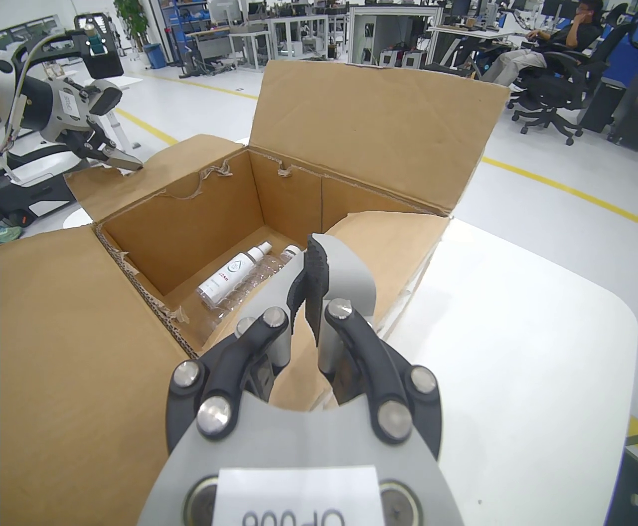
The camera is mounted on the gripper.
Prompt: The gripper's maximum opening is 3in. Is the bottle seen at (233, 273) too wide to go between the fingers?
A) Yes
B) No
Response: B

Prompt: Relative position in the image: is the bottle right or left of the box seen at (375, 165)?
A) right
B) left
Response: B

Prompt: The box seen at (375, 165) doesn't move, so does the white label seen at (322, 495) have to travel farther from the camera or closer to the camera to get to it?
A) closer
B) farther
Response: B

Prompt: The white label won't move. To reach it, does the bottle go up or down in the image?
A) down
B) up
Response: A

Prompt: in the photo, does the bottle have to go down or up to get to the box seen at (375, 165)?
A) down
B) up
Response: B

